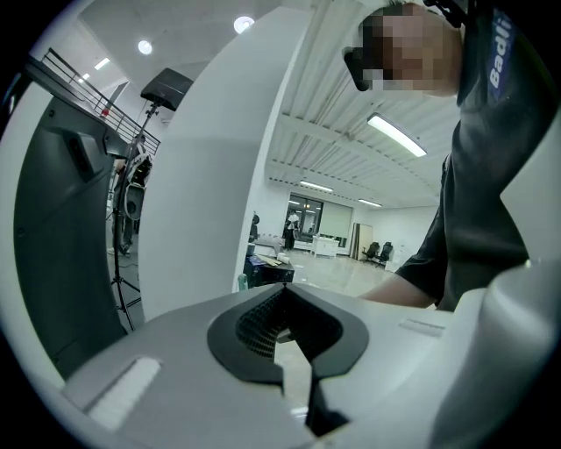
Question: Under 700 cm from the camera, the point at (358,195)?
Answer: yes

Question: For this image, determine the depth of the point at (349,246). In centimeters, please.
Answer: Estimated at 471.0 cm.

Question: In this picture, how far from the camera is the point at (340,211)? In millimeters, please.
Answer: About 4570 mm from the camera.

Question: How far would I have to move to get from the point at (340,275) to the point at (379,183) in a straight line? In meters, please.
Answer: I get 2.848 m.

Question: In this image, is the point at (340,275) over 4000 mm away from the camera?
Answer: no

